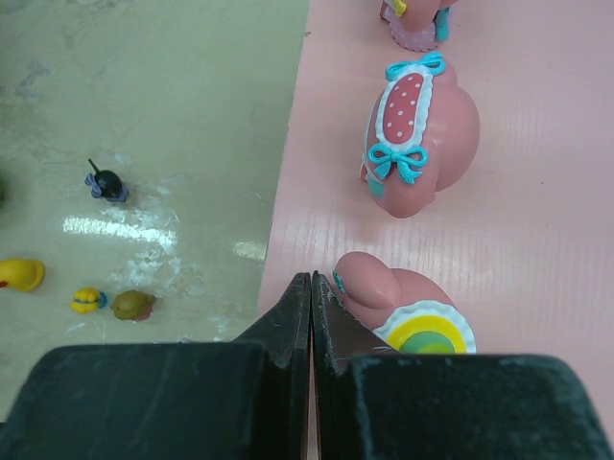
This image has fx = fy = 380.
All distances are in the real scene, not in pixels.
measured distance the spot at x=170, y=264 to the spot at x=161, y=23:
14.2 inches
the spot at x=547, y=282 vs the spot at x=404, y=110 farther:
The spot at x=547, y=282
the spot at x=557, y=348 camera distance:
6.3 inches
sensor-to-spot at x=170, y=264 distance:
19.6 inches
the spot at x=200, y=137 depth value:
20.9 inches
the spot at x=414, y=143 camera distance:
4.5 inches
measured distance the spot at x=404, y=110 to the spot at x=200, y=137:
18.4 inches
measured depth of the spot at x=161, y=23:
21.8 inches
